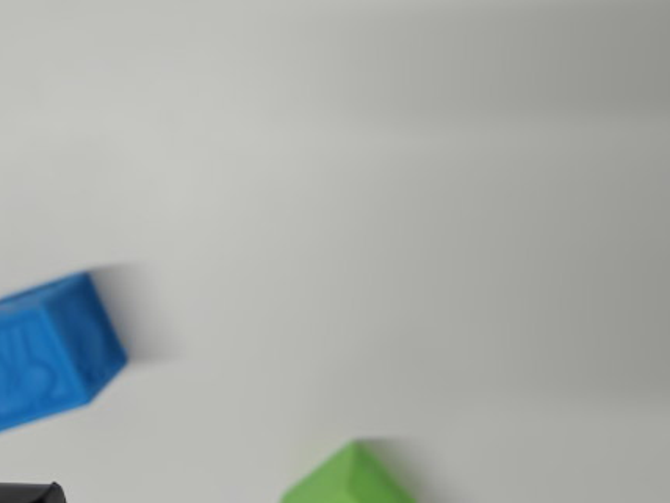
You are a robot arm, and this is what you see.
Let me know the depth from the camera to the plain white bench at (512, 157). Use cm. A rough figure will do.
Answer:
That's 38 cm.
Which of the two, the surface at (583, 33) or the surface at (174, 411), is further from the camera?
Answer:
The surface at (174, 411), I'd say.
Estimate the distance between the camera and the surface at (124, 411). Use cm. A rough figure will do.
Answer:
It's 43 cm away.
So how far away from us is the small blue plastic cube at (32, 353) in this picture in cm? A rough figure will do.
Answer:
The camera is 38 cm from the small blue plastic cube at (32, 353).
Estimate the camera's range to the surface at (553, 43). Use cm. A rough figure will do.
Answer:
The surface at (553, 43) sits about 37 cm away.
